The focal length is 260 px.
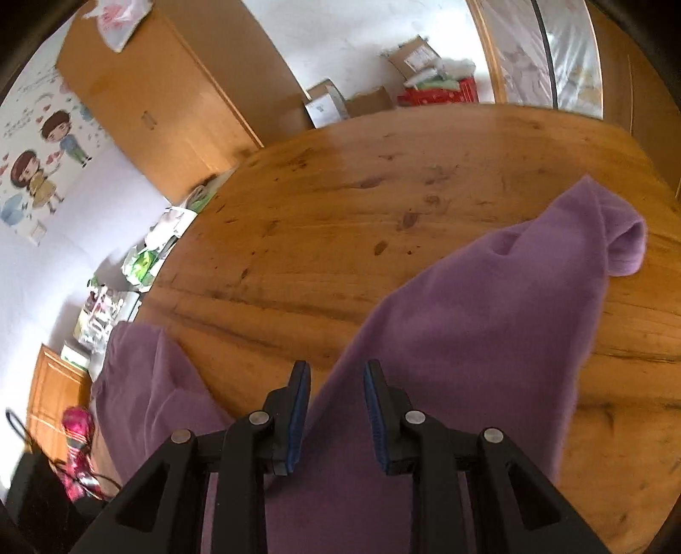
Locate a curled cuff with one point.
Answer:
(626,252)

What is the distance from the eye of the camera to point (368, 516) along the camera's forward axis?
95 mm

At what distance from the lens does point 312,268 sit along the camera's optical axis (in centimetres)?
21.4

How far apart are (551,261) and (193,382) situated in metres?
0.271

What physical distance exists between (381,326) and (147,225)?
1610mm

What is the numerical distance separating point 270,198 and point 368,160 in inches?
5.40

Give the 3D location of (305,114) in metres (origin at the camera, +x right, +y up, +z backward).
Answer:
(-0.170, 0.958, -1.112)

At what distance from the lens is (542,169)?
0.540 feet

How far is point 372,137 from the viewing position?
1.020 feet

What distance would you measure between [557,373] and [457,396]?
5.3 cm

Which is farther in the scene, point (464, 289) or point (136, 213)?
point (136, 213)

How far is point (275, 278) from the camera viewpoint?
0.750ft

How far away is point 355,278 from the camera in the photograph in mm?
189

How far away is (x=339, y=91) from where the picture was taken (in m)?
1.035

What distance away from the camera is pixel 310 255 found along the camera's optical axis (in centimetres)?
22.4

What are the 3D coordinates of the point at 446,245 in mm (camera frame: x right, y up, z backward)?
(76, 37, -170)

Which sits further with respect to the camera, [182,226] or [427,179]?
[182,226]

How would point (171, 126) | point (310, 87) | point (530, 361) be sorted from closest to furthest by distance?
point (530, 361)
point (171, 126)
point (310, 87)
